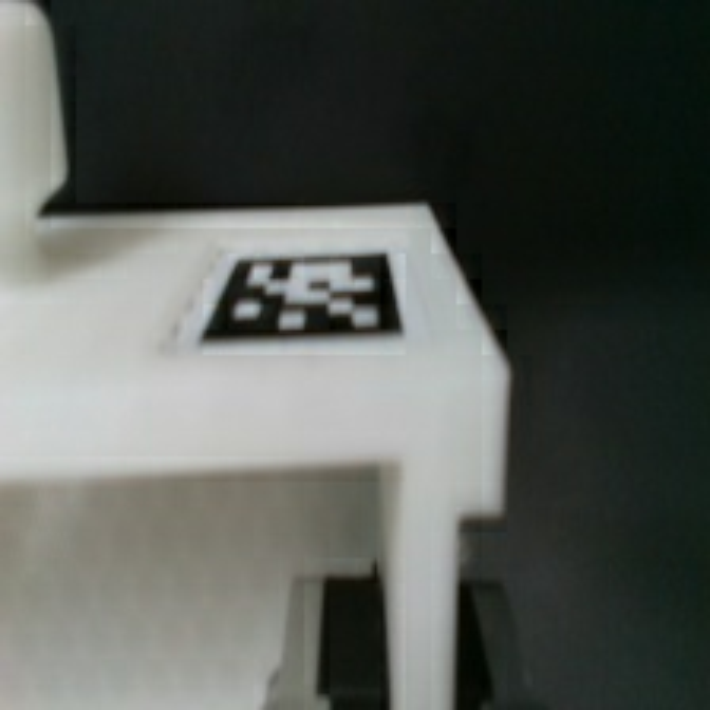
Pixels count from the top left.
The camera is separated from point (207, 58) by 3.2in.
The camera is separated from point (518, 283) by 3.5in.
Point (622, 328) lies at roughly 3.6in from the camera.
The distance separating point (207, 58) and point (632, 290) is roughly 3.0in.
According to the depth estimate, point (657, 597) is 4.1in from the camera.
